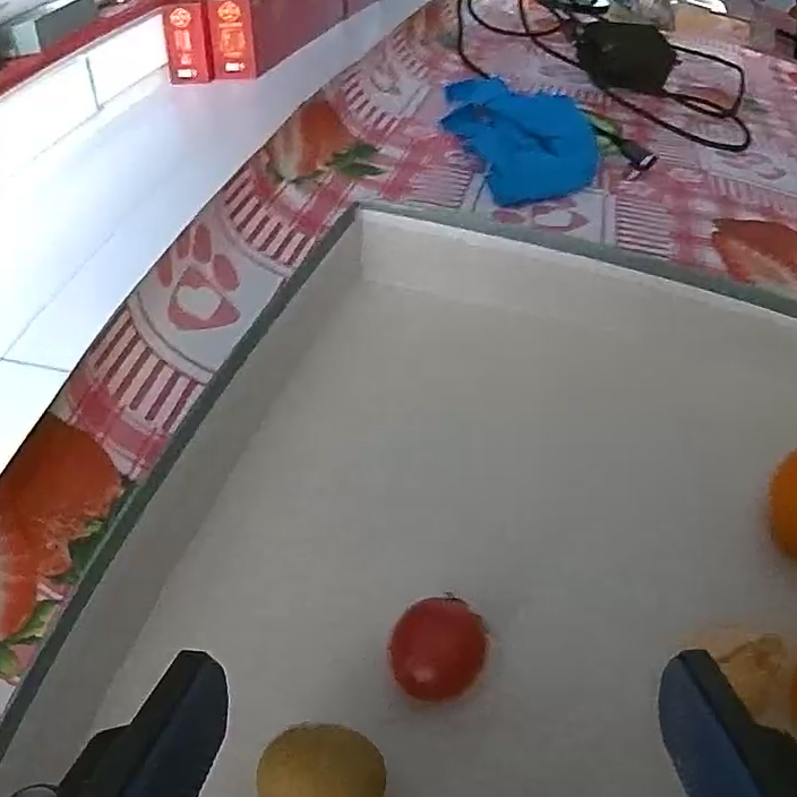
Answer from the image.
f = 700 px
Q: Should a person facing the camera turn right to look at the white tray at column 549, row 436?
A: no
Q: Which side edge, right or left, could the white tray at column 549, row 436 reach only after the longer sideways trip?
A: left
Q: When the blue cloth at column 537, row 144 is dragged toward the photo's centre, which side of it trails, left or right?
A: right
Q: For someone behind the camera facing the same way, is the blue cloth at column 537, row 144 on their left-hand side?
A: no
